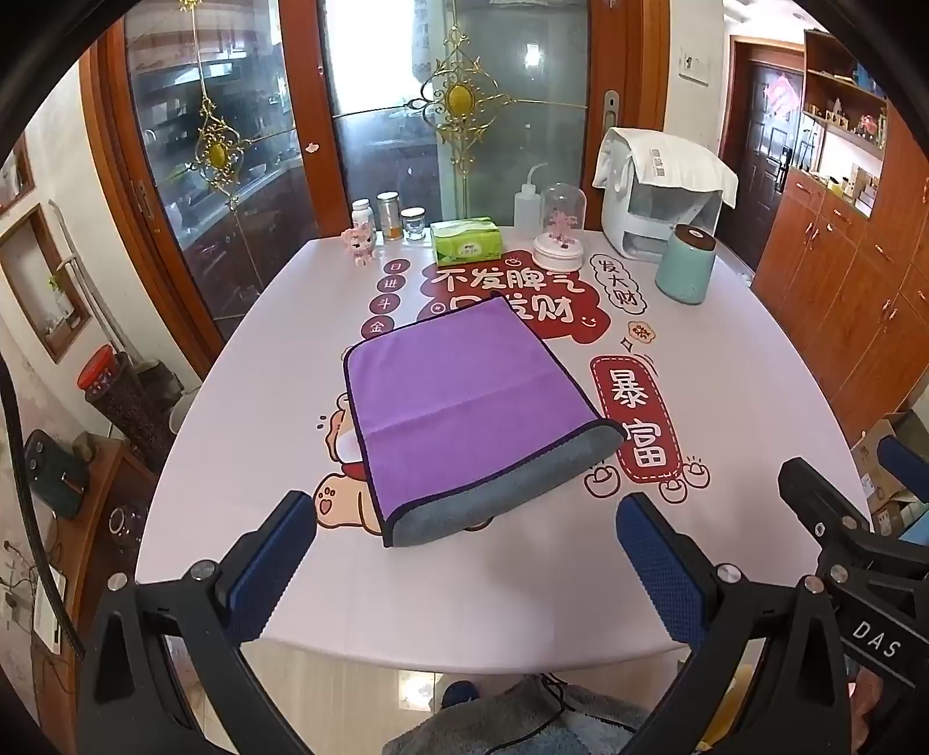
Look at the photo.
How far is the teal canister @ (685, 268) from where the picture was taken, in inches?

Roughly 21.6 inches

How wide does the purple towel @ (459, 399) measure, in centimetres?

Roughly 28.9 centimetres

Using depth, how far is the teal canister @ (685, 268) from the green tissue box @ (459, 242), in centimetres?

Roughly 44.2 centimetres

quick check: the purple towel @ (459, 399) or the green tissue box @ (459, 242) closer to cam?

The purple towel

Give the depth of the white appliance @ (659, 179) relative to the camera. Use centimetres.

Roughly 52.3 centimetres

